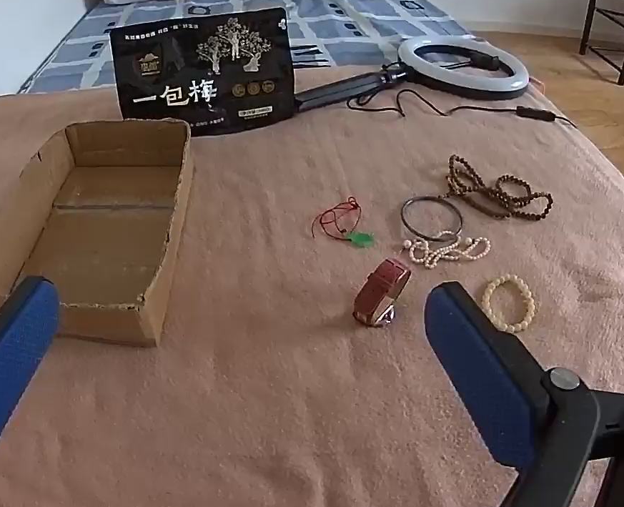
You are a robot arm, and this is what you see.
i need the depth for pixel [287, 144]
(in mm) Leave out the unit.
547
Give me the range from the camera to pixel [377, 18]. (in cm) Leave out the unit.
94.7
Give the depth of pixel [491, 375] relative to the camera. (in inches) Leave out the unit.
3.4
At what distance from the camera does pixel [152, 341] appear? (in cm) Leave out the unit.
33.3
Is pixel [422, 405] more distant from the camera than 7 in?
yes
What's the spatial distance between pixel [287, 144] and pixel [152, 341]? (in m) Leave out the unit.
0.316
